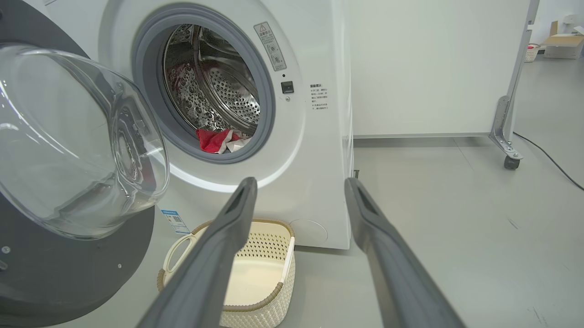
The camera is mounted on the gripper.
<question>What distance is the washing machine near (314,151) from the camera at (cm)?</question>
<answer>43.3 cm</answer>
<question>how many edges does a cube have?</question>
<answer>a cube has 12 edges.</answer>
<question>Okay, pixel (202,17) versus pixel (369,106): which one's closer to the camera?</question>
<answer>pixel (202,17)</answer>
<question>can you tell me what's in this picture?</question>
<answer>a gripper's two fingers point toward an open front-loading washing machine with some red and pale cloth inside, and a cream basket sits on the floor in front of it.</answer>
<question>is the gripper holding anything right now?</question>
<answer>no, its fingers are open and there's nothing between them.</answer>
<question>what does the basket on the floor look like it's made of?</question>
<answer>cream-coloured plastic</answer>
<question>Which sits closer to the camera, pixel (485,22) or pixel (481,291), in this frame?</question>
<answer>pixel (481,291)</answer>
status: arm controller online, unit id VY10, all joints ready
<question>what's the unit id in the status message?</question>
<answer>the unit id is VY10.</answer>
